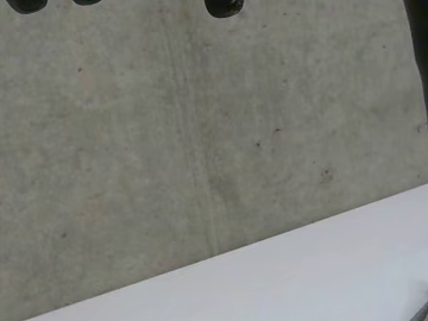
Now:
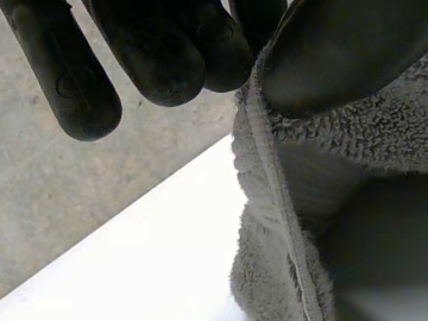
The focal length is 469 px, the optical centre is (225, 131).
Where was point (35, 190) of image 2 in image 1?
out of view
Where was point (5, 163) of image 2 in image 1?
out of view
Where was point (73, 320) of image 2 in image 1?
out of view
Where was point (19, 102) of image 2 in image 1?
out of view
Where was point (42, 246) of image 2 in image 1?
out of view
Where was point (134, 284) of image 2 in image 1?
out of view
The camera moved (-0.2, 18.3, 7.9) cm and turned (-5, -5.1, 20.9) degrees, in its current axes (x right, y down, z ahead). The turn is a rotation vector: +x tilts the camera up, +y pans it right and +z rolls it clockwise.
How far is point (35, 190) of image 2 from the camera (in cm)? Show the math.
In image 1: out of view, so can't triangulate
Depth by eye ≈ 56.2 cm
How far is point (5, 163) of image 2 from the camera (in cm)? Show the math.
In image 1: out of view, so can't triangulate
Depth by eye ≈ 55.0 cm
